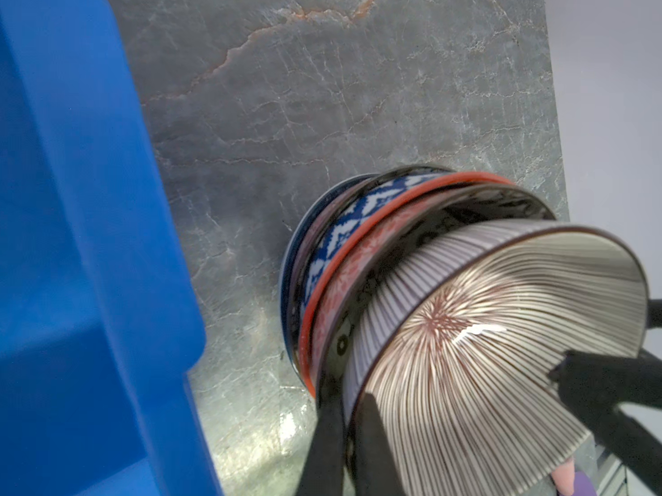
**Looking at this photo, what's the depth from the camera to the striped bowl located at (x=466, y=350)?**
0.139 metres

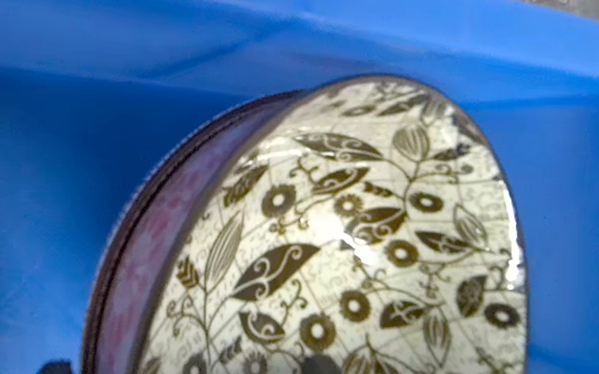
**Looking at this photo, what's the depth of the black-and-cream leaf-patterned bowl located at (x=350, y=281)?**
0.172 metres

